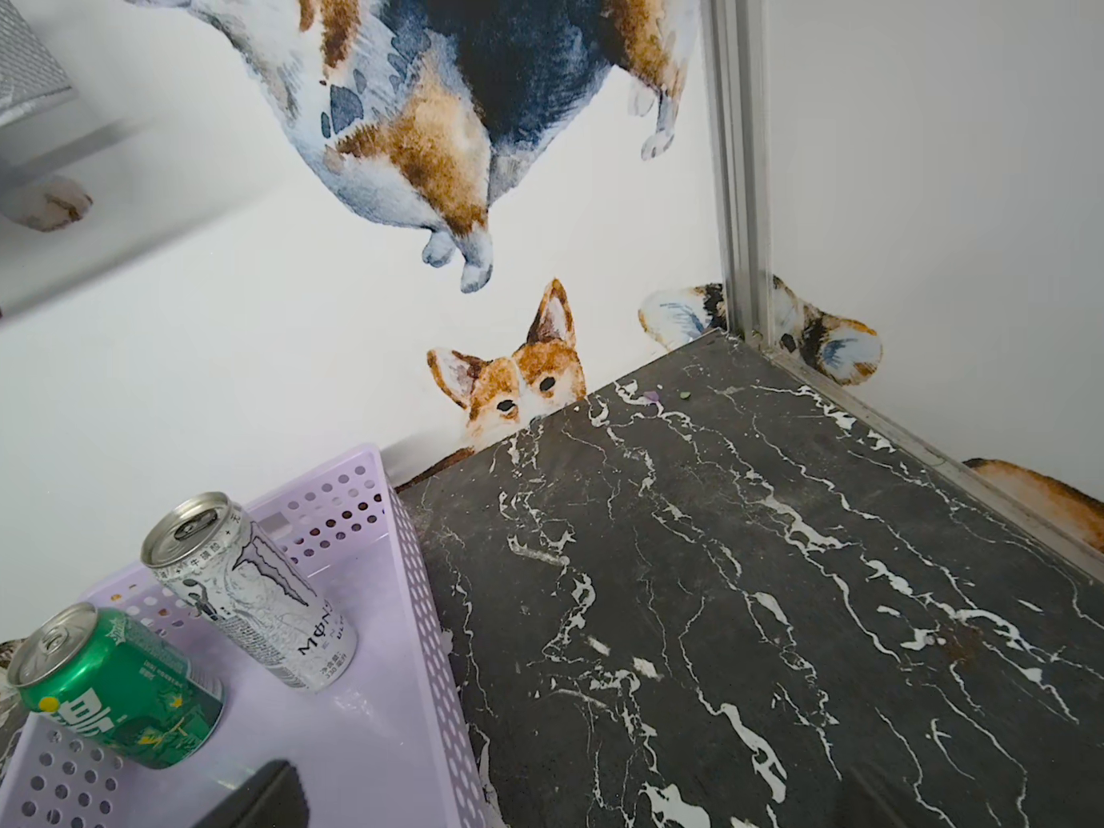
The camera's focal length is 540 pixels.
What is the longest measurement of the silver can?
Approximately 0.149 m.
